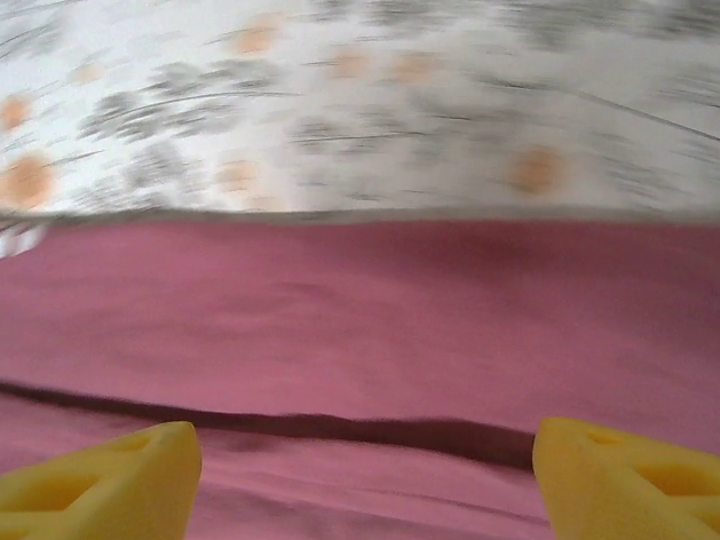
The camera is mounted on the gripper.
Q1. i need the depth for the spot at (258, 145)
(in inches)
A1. 8.0 inches

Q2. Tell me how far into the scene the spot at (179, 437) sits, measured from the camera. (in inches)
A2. 3.3 inches

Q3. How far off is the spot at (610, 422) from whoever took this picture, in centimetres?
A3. 17.0 centimetres

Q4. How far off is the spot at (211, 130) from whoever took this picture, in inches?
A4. 8.2 inches

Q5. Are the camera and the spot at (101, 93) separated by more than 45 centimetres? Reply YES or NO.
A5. NO

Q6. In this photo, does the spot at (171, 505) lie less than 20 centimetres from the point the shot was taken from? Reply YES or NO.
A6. YES

